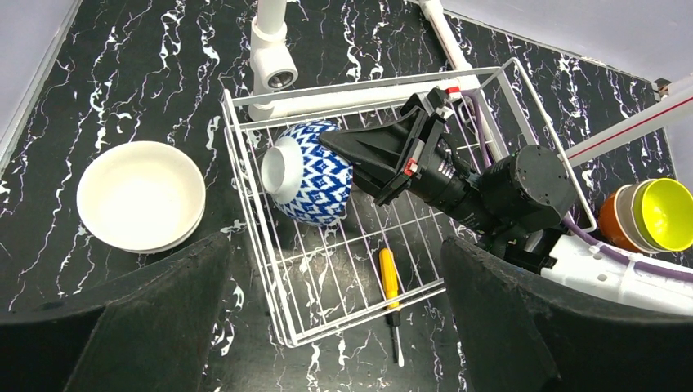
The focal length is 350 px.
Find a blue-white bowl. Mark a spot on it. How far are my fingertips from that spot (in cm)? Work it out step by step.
Where the fingertips would meet: pixel (334, 241), depth ≈ 14.9 cm
Blue-white bowl: pixel (306, 175), depth ≈ 33.6 cm
Ahead = object depth − fingertip depth = 33.6 − 14.9 = 18.7 cm
Right of the fingertips ≈ -2.9 cm
Down from the fingertips ≈ -4.1 cm
Distance = √(ahead² + right² + down²) = √(18.7² + (-2.9)² + (-4.1)²) = 19.4 cm
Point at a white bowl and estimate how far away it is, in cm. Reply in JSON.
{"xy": [140, 189], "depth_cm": 39.1}
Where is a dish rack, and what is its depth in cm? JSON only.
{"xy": [319, 271], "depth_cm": 45.7}
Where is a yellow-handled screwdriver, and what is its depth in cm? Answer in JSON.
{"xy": [388, 273], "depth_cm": 46.6}
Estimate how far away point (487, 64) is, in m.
0.67
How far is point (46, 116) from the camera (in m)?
0.42
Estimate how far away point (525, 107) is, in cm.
66.0
